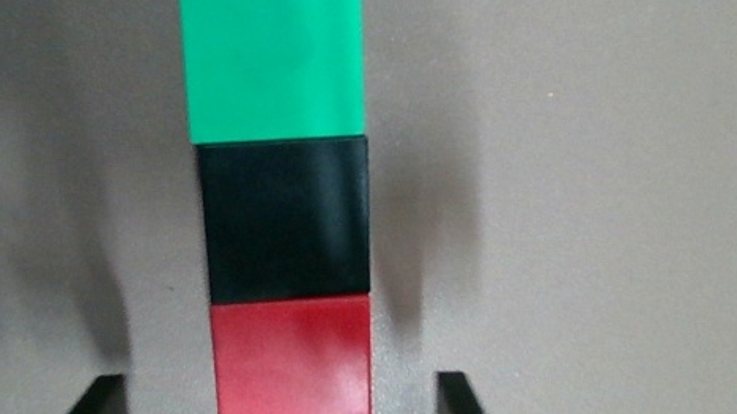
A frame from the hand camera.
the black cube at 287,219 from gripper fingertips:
7 centimeters.
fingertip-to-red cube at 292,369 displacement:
0 centimeters right, 2 centimeters up, 3 centimeters back.
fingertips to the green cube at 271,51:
10 centimeters.
